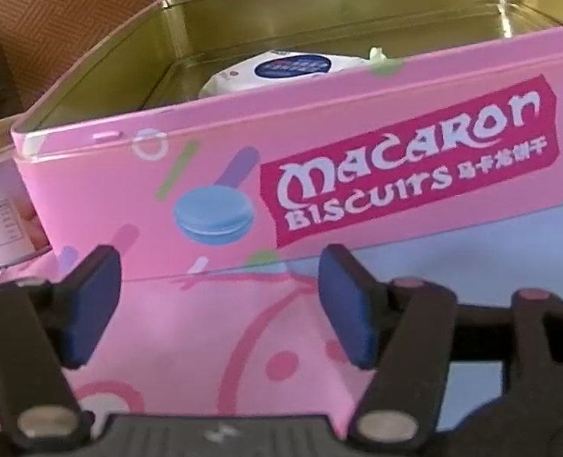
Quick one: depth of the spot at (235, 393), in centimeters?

16.2 cm.

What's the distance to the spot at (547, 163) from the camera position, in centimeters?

18.9 cm.

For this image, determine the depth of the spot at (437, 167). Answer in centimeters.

19.0 cm.

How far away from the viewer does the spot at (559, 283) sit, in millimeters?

169 mm.

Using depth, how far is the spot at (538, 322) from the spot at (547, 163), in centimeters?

12.7 cm.

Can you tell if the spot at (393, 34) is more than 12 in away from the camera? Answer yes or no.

Yes.

